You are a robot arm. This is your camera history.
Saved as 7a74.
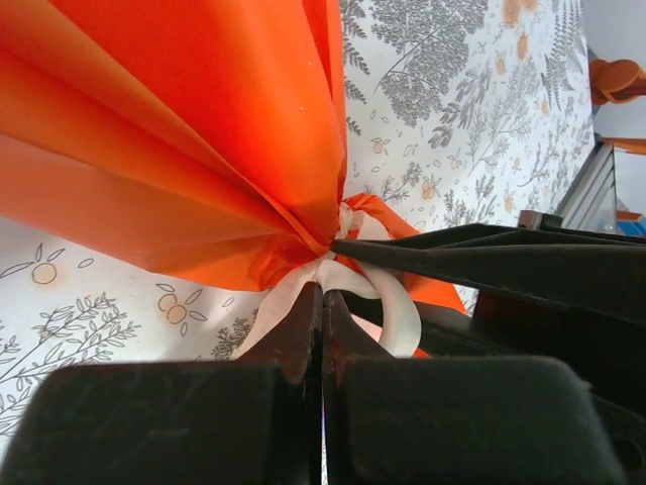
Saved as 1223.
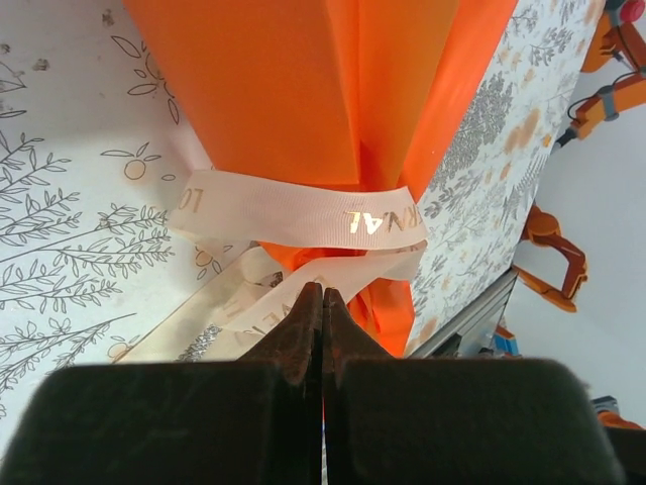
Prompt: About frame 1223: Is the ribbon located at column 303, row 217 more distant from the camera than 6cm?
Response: yes

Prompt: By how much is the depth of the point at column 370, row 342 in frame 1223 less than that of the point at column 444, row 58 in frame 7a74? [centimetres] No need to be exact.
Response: 21

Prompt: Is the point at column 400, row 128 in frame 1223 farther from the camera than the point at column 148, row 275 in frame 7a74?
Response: no

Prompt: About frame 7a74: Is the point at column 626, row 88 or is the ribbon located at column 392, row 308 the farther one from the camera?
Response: point at column 626, row 88

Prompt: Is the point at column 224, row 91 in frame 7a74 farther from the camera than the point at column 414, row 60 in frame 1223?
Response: yes

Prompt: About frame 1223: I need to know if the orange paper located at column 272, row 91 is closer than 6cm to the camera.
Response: no

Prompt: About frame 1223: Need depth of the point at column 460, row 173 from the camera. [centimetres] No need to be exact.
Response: 37

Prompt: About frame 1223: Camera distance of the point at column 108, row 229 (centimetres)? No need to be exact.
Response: 16

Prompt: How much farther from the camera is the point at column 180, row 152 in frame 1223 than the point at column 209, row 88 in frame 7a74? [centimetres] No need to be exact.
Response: 5

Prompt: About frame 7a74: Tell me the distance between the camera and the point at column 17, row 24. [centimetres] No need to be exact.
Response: 7

